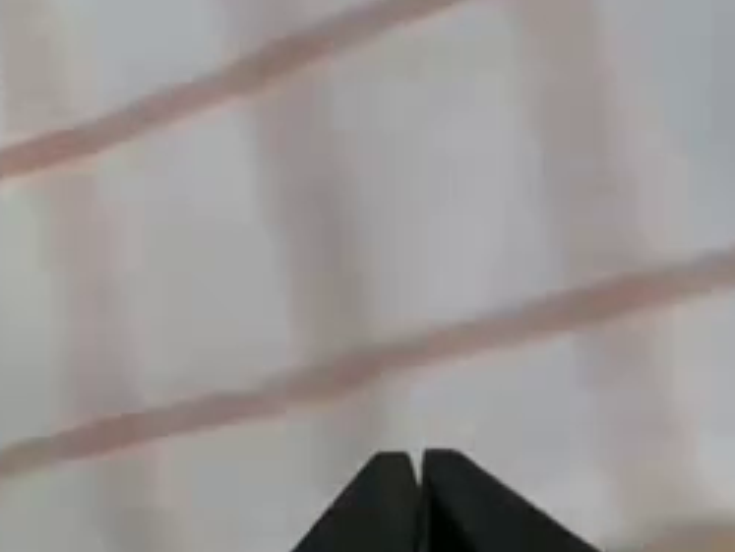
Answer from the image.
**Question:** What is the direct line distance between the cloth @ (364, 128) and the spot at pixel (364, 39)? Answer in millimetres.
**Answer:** 17 mm

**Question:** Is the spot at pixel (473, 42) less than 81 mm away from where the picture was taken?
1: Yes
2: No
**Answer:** 2

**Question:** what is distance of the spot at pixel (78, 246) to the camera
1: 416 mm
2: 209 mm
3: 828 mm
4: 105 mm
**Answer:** 2

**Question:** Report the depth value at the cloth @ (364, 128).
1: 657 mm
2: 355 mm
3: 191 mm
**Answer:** 3

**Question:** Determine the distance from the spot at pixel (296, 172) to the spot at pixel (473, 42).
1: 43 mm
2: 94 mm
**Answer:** 1

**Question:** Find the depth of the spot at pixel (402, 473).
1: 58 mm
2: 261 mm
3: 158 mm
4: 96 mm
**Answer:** 4

